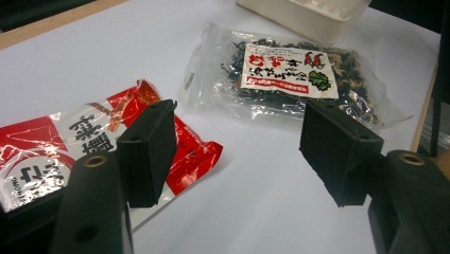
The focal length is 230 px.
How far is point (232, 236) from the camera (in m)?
0.200
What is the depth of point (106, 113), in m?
0.250
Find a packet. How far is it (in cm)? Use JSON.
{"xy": [257, 73], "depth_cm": 30.2}
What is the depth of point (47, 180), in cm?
20.5
